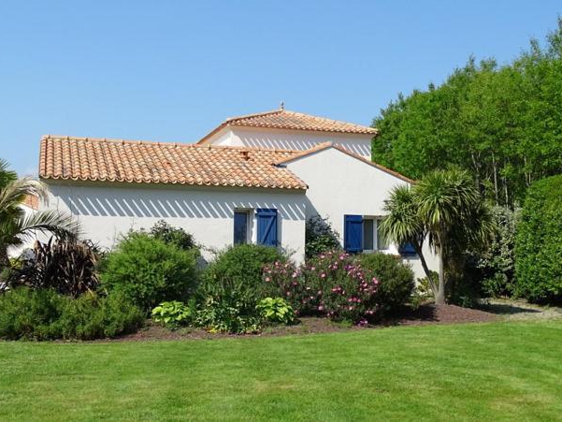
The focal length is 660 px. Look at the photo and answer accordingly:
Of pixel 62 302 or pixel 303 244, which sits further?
pixel 303 244

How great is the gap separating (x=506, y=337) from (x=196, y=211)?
30.6 feet

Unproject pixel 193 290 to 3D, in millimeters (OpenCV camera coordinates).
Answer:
(-1985, 1795, 14836)

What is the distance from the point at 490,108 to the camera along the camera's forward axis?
3119 centimetres

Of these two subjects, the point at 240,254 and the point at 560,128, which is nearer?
the point at 240,254

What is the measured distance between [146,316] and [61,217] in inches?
130

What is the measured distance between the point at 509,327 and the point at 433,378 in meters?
5.59

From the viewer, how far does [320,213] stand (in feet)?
66.8

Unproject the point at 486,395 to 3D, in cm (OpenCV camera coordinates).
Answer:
(257, 230, 818)

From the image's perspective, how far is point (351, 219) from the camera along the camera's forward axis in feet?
67.5

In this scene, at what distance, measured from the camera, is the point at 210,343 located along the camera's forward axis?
38.2ft

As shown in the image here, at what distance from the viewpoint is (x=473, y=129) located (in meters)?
31.6

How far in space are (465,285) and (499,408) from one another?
11.3 metres

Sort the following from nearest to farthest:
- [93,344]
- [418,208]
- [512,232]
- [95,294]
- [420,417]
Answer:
[420,417]
[93,344]
[95,294]
[418,208]
[512,232]

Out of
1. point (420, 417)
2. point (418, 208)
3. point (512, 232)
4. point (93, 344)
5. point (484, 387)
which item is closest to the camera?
point (420, 417)

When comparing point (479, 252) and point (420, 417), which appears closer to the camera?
point (420, 417)

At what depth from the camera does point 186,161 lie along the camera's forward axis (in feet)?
66.1

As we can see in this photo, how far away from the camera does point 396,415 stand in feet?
23.7

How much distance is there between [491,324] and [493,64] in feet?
99.5

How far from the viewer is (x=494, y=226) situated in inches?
687

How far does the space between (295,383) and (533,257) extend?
1242 cm

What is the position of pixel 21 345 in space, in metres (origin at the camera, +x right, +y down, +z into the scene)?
(-4.41, 2.29, 11.21)

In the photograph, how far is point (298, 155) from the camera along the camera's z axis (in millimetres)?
20668
